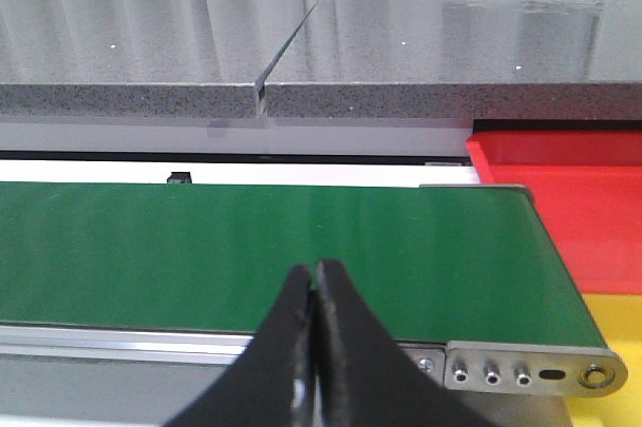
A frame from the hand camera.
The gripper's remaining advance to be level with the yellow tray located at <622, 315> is 18 centimetres.
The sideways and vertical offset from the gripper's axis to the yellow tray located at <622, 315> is 19 centimetres to the right and 14 centimetres down.
